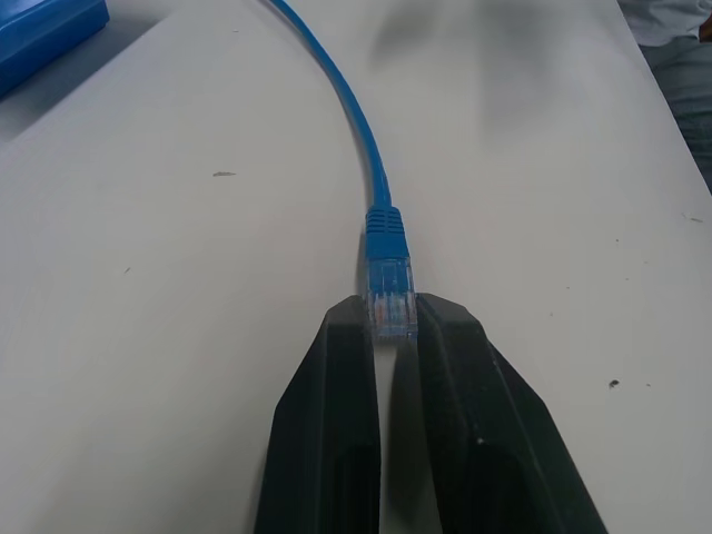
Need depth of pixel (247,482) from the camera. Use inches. 3.3in
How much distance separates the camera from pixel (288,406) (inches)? 2.6in
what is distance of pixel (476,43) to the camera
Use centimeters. 20.0cm
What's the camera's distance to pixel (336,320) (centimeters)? 7.9cm
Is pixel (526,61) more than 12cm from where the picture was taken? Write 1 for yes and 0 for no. 1
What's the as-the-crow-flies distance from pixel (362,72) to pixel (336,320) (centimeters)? 13.1cm
